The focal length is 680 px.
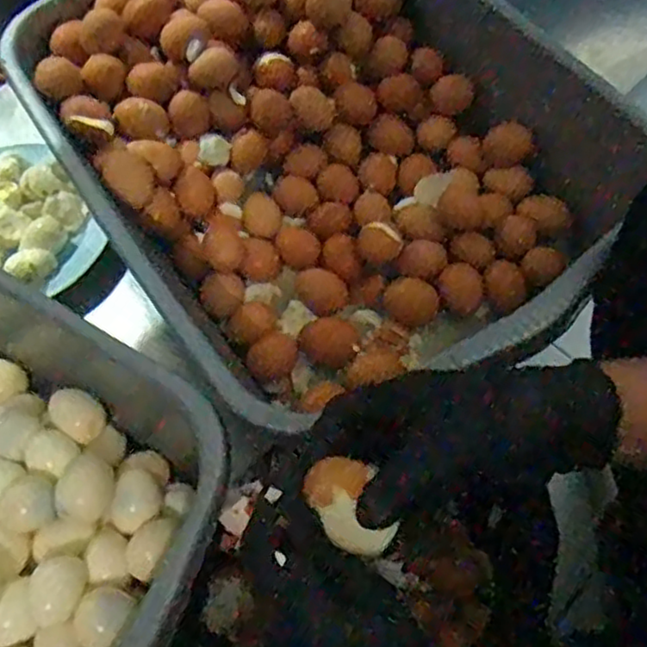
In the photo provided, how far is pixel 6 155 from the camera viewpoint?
2.456 feet

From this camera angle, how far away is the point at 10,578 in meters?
0.533

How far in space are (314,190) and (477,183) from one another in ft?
0.567

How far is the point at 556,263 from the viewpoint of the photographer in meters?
0.673

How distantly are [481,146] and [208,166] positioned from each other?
0.292 meters

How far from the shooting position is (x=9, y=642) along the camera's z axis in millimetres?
518

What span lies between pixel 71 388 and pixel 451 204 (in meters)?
0.403

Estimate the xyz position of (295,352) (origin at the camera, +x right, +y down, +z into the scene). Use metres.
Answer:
(-0.027, 0.027, 0.653)

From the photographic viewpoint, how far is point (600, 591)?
362 mm

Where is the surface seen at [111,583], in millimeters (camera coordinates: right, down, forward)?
(-158, 192, 525)

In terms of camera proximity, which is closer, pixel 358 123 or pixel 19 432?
pixel 19 432

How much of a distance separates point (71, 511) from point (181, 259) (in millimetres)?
247

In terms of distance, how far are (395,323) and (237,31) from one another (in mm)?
361

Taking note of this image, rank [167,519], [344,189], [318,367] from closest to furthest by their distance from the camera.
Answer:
[167,519] → [318,367] → [344,189]

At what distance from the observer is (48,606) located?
1.690 feet

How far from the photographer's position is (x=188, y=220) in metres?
0.675

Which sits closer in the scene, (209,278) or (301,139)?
(209,278)

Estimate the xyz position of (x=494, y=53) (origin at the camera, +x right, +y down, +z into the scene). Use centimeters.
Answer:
(18.2, -28.6, 70.6)

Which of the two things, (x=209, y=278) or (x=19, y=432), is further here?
(x=209, y=278)

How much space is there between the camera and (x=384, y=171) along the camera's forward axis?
73.0 cm

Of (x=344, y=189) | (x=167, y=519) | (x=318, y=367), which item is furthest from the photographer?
(x=344, y=189)

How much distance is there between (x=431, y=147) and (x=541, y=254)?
0.564 ft

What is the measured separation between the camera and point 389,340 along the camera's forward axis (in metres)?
0.664
